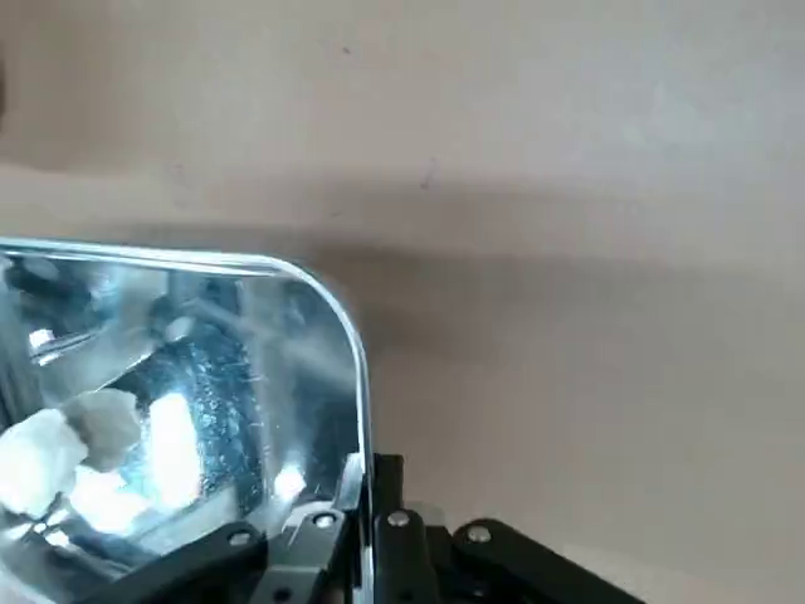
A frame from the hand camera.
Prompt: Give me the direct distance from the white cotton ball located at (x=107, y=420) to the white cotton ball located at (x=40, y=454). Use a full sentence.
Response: The actual distance between the white cotton ball located at (x=107, y=420) and the white cotton ball located at (x=40, y=454) is close to 3.2 cm.

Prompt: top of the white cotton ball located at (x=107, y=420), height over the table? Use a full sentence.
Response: Measured up from the table, the highest point of the white cotton ball located at (x=107, y=420) is at 19.4 cm.

